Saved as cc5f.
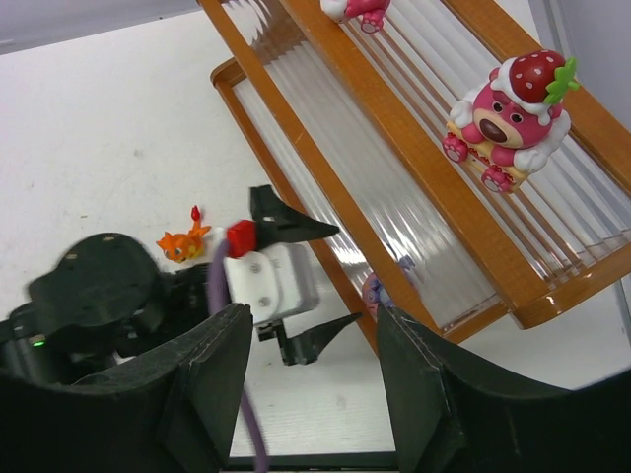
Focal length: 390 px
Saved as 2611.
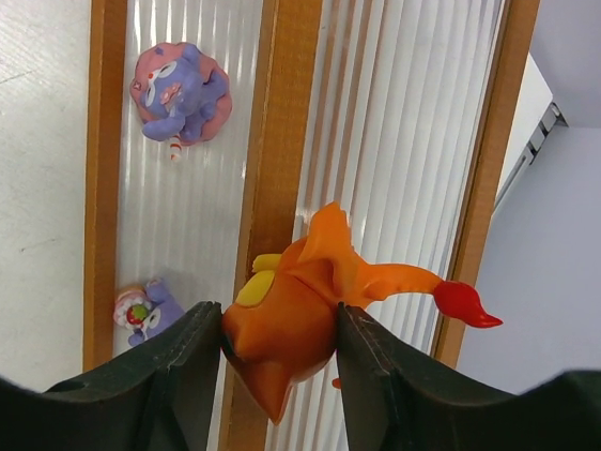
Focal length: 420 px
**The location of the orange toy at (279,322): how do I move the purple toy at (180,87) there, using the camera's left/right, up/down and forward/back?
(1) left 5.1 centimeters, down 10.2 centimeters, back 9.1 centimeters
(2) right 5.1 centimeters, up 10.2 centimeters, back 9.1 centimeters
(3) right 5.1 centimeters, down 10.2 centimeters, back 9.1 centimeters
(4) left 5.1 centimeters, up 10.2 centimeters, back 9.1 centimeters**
3

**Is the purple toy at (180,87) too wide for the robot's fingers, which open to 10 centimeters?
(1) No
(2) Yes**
1

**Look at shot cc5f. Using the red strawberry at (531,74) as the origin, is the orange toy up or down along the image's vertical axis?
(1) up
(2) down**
2

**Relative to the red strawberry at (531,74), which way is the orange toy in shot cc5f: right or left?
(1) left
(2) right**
1

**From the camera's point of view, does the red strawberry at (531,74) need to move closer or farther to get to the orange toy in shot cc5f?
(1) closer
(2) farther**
2

